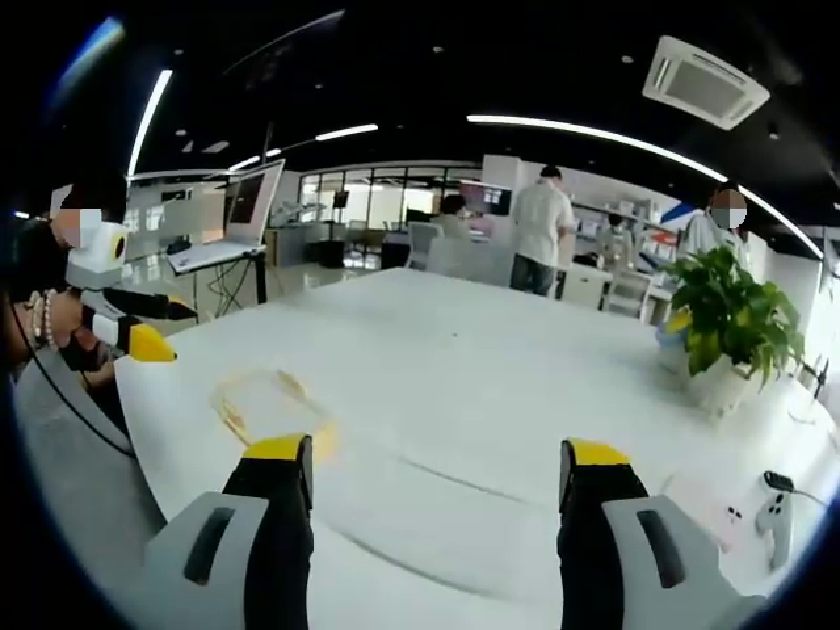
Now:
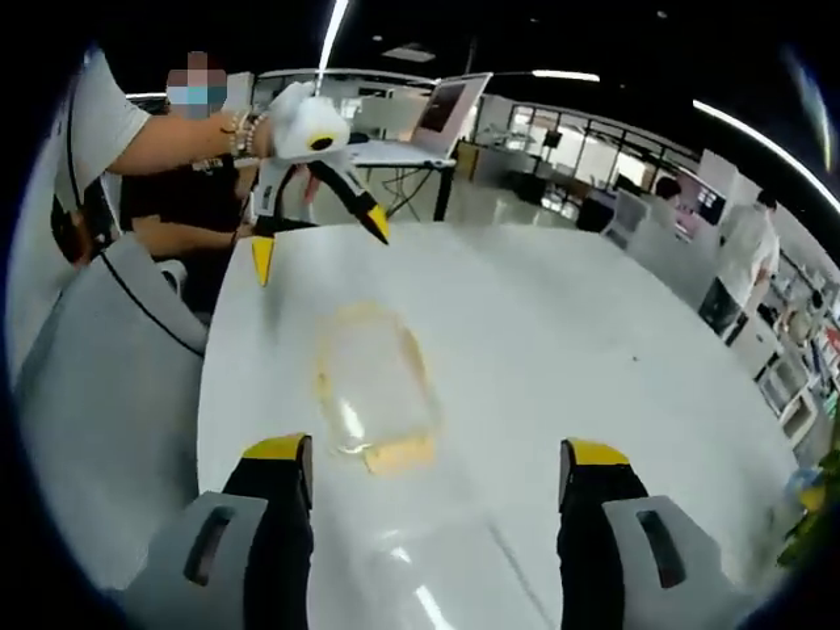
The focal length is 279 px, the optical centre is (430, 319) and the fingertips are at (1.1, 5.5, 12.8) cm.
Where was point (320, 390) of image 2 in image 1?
[239, 430]
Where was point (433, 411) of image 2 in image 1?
[323, 415]
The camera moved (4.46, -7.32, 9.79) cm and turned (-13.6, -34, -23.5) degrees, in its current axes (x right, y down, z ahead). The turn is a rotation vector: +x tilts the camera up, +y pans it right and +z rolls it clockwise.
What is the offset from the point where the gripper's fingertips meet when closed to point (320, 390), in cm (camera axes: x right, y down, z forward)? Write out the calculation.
Same point in image 1: (239, 430)
Lens distortion: too large to triangulate
Estimated depth ≈ 24.8 cm
Right of the camera ≈ -10.6 cm
Down from the camera ≈ 6.8 cm
Offset = (right, down, depth) - fingertips = (-10.6, 6.8, 24.8) - (1.1, 5.5, 12.8) = (-11.7, 1.3, 12.0) cm
Between the fingers? no
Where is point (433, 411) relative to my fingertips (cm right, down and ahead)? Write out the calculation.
Same point in image 1: (323, 415)
Lens distortion: small
Without the rotation = (323, 415) rotated by (13.6, 34, 23.5) degrees = (478, 329)
Shift in y = 329 - 411 = -82 px
Pixels from centre = 329 - 319 = 10 px
Depth = (focal length · move down - pixels from centre · move ahead) / shift = (279 · (-7.32) - 10 · 9.79) / (-82) = (-2042.28 - 97.9) / (-82) = -2140.18 / (-82) = 26.1 cm
Right of the camera ≈ 0.3 cm
Down from the camera ≈ 8.9 cm
Offset = (right, down, depth) - fingertips = (0.3, 8.9, 26.1) - (1.1, 5.5, 12.8) = (-0.8, 3.4, 13.3) cm
Between the fingers? no
